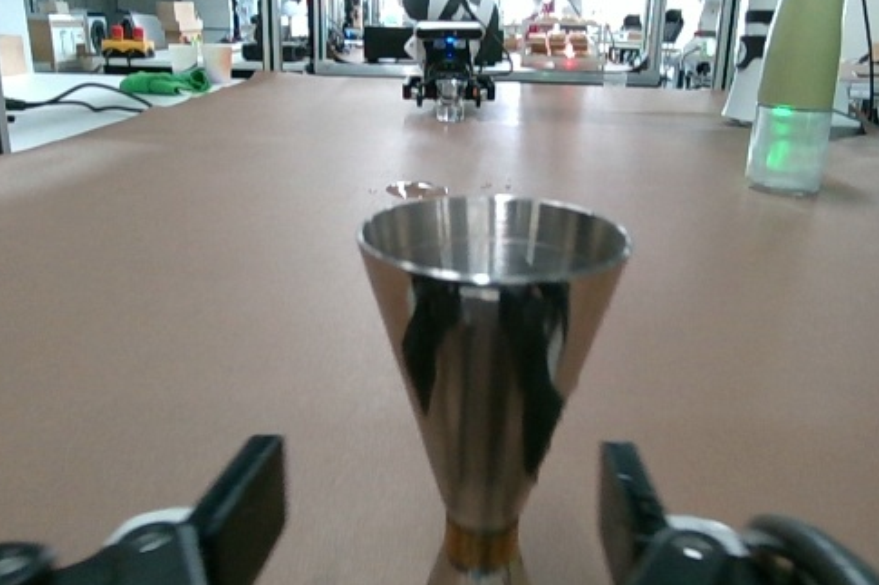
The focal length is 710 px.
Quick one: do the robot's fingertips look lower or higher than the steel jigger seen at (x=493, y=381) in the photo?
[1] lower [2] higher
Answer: [1] lower
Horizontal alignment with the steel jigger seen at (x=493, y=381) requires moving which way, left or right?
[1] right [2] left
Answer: [1] right
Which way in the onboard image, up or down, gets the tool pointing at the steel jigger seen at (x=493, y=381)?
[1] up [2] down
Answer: [1] up
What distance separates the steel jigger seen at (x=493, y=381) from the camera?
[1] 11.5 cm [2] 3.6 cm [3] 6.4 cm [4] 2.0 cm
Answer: [1] 11.5 cm
